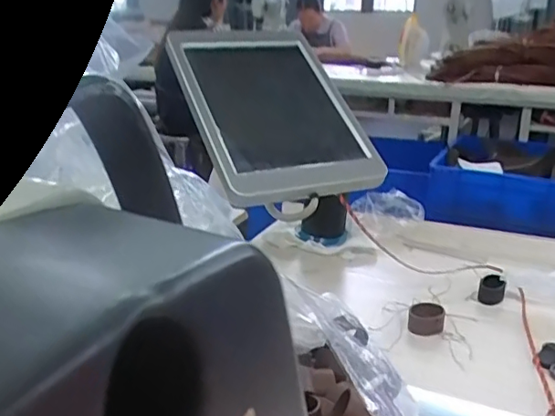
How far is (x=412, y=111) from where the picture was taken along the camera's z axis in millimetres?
2532

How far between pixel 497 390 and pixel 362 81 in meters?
2.187

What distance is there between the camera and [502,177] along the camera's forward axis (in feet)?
6.464

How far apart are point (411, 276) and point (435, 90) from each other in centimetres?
198.8

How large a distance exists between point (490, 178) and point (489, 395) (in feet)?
5.575

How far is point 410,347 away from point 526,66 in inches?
79.05

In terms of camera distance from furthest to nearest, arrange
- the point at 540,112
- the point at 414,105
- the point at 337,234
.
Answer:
the point at 414,105
the point at 540,112
the point at 337,234

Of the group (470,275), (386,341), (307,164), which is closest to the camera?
(307,164)

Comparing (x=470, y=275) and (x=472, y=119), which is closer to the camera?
(x=470, y=275)

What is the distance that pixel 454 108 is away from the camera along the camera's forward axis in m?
2.374

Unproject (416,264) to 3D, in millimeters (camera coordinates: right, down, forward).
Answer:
(170, 68, 691)

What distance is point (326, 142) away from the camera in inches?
19.19

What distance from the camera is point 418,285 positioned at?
0.598 meters

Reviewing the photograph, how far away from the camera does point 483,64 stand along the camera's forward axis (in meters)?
2.294

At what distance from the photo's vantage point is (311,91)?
0.544 meters

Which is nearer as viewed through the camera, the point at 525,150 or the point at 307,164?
the point at 307,164

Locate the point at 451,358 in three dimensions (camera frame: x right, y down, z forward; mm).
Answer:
(149, 129, 486)

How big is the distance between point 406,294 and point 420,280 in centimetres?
2.1

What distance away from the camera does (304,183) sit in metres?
0.459

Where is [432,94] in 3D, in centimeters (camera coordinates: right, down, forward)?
(66.7, -49.0, 244.2)

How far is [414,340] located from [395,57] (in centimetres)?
250.3

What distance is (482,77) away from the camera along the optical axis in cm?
238.0

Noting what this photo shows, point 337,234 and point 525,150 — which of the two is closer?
point 337,234
